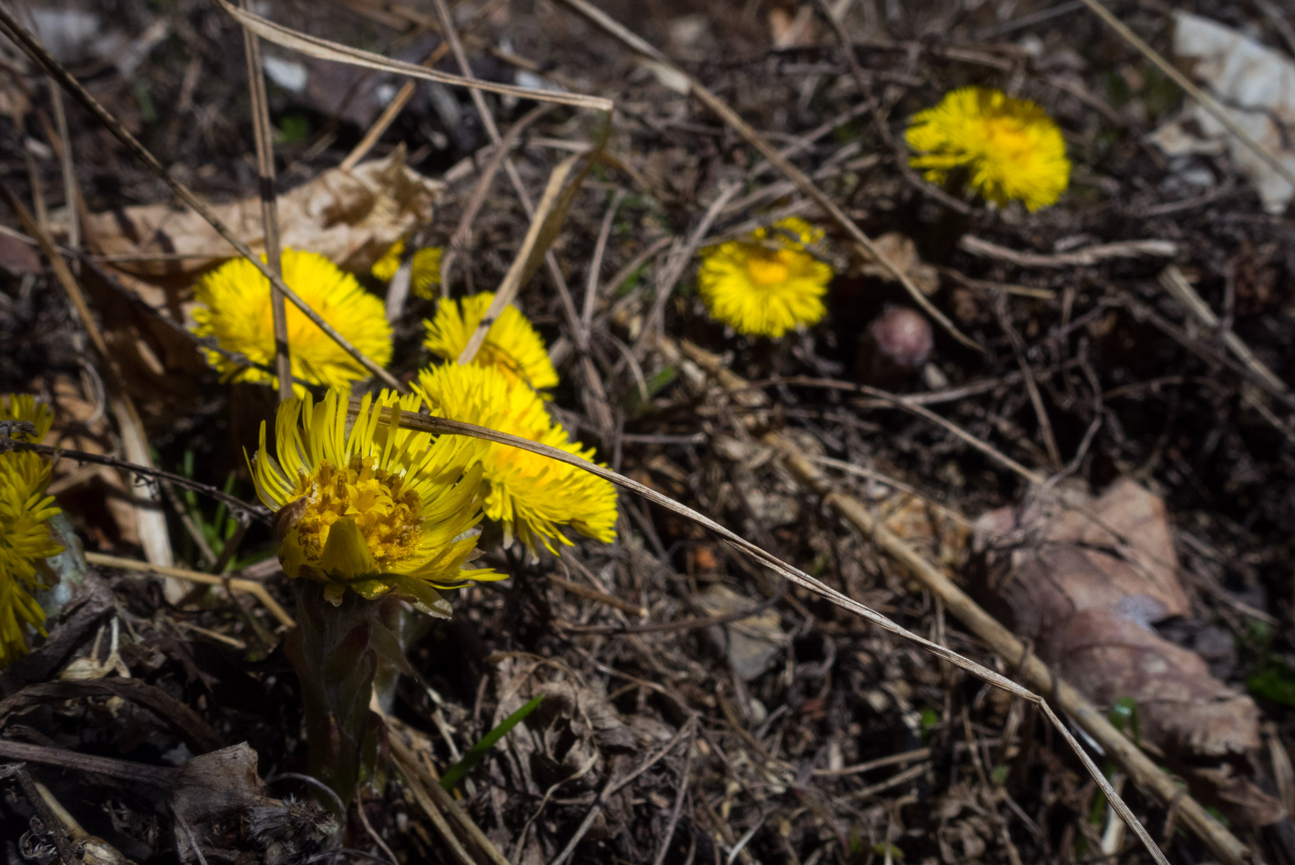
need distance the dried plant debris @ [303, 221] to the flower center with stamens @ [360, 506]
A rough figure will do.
That's roughly 9 centimetres.
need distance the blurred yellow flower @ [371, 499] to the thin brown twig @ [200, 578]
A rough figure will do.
That's roughly 5 centimetres.
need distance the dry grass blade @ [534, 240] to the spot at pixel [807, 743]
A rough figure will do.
That's roughly 9 centimetres.
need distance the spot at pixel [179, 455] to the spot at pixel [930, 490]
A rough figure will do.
That's roughly 14 centimetres.
